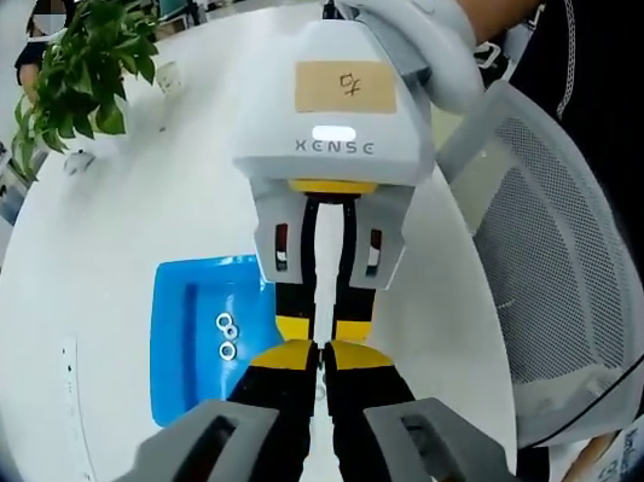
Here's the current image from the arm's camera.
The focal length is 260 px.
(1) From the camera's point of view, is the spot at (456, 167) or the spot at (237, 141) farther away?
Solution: spot at (456, 167)
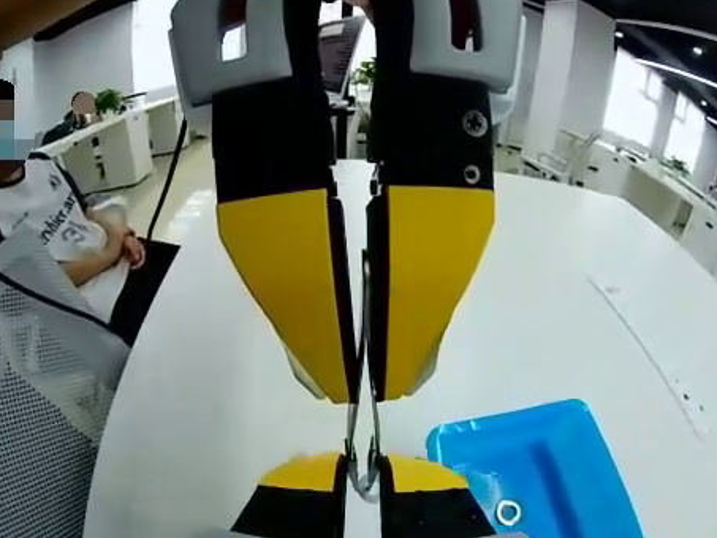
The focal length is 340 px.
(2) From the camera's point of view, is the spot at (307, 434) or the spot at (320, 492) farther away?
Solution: spot at (307, 434)
